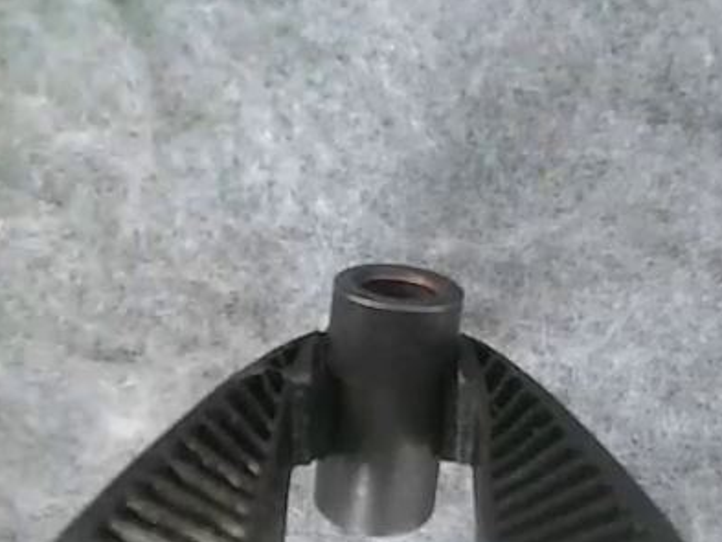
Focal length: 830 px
**Estimate the camera's range to the dark sleeve located at <383, 401>. Roughly is fine.**
118 millimeters

**Estimate the camera's range to pixel <89, 107>. Roughly is fine.**
145 millimeters

**Estimate the camera's range to pixel <8, 368>. Roughly is fine.**
160 millimeters

**Estimate the camera's range to pixel <704, 135>. Roughly is fine.**
134 millimeters

**Estimate the camera's range to pixel <629, 237>. Roughly is fine.**
140 millimeters

**Estimate the camera's range to pixel <74, 364>. Roughly is fine.**
159 millimeters

**Given pixel <548, 469> and pixel <452, 355>, return the one farther from the camera.**
pixel <452, 355>

**Please compute the straight-line distance between the dark sleeve located at <383, 401> and pixel <8, 368>. Roughly is fine.**
79 millimeters

